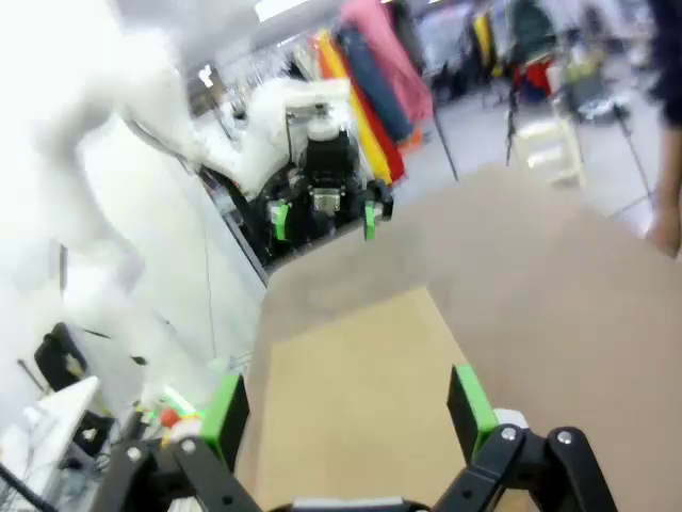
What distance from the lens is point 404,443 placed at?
254 millimetres

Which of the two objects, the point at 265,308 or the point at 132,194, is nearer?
the point at 265,308

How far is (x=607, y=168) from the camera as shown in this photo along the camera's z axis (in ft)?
6.731

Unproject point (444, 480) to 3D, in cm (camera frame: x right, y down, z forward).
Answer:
(6.5, 13.7, 21.2)

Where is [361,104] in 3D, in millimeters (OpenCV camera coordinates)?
(90, -708, 1616)

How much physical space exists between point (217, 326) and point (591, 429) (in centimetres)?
183.9

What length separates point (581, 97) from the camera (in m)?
2.888

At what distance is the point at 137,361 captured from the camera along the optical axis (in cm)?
72.2

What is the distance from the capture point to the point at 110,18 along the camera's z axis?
1.408 metres

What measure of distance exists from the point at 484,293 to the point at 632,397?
9.55 inches

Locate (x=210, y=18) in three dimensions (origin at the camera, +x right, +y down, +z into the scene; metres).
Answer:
(-1.373, -2.565, 3.319)

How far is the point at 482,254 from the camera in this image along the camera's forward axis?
0.545 meters

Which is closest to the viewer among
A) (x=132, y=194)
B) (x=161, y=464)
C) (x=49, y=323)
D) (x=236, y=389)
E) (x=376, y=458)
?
(x=161, y=464)

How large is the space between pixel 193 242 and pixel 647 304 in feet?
5.832

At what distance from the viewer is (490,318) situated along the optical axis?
1.414 feet

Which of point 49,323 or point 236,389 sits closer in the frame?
point 236,389

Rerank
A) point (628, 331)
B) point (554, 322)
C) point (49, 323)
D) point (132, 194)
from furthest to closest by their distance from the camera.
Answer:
point (49, 323), point (132, 194), point (554, 322), point (628, 331)

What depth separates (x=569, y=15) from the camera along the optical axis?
4014mm

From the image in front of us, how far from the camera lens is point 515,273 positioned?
473mm

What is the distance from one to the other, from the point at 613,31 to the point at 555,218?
5728 mm

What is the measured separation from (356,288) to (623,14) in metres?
5.838

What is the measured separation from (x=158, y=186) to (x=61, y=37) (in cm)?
85.5

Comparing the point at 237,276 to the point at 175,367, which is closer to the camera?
the point at 175,367
